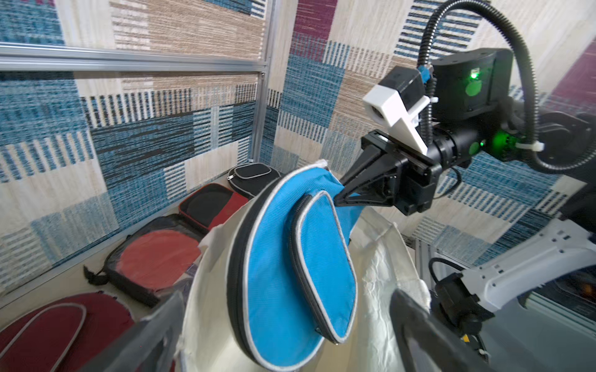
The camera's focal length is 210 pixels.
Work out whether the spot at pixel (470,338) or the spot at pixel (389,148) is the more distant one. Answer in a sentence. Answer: I think the spot at pixel (470,338).
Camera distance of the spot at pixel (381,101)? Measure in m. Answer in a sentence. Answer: I'd say 0.197 meters.
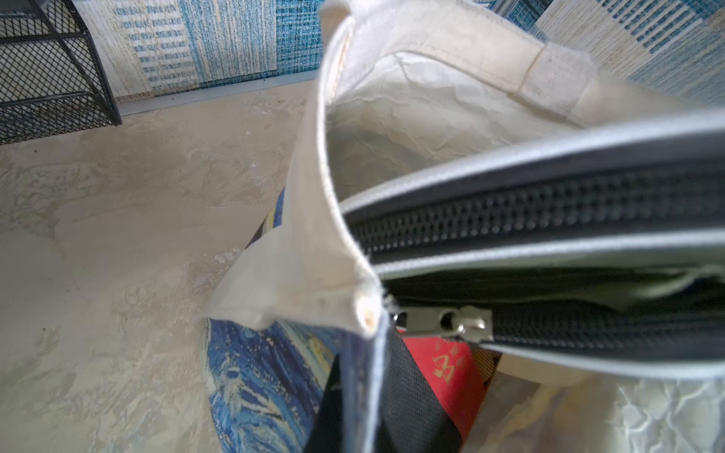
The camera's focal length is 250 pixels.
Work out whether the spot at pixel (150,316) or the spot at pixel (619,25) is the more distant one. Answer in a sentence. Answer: I think the spot at pixel (619,25).
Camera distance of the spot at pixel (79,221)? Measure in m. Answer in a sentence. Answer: I'd say 0.281 meters.
